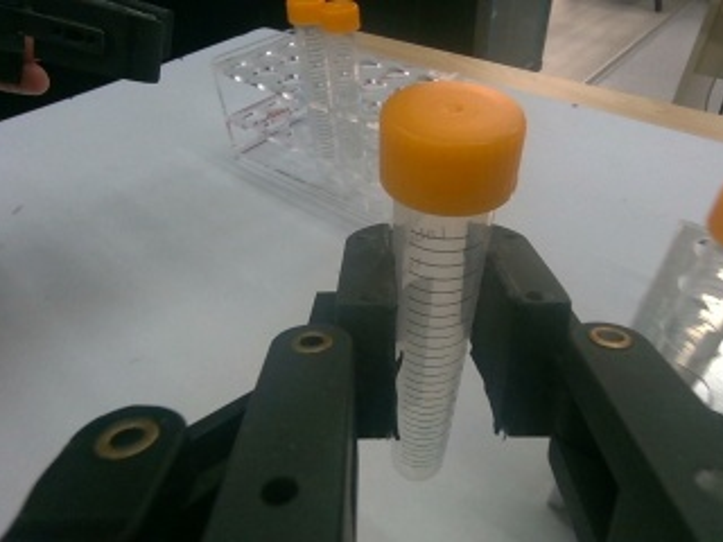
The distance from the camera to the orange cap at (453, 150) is 2.2 inches.
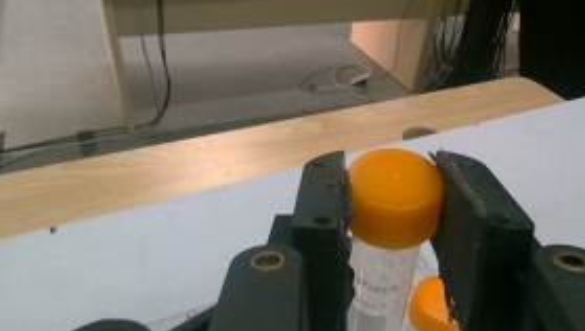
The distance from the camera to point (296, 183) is 14.9 inches.
